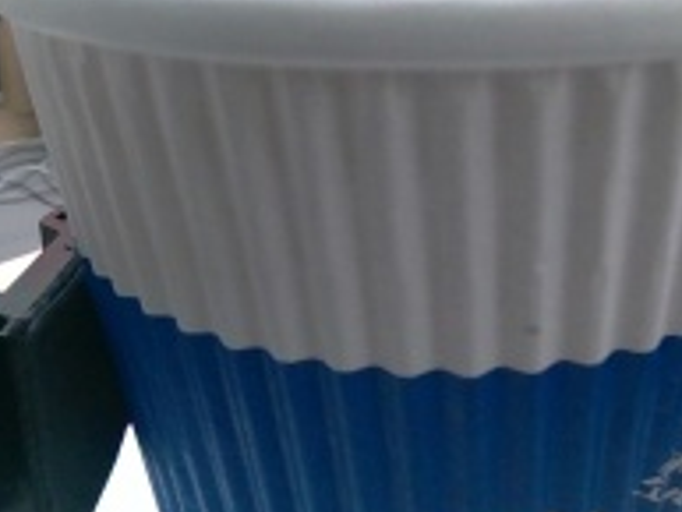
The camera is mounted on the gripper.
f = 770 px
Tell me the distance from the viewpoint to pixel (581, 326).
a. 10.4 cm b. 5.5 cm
b.
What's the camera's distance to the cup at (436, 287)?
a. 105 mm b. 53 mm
b.
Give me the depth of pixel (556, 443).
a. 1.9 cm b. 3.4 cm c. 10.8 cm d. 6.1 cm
d.
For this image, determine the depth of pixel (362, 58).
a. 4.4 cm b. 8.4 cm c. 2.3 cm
a.
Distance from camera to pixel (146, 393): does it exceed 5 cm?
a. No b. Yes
b.
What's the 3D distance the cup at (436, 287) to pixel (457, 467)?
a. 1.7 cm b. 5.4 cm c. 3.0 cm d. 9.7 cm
a.
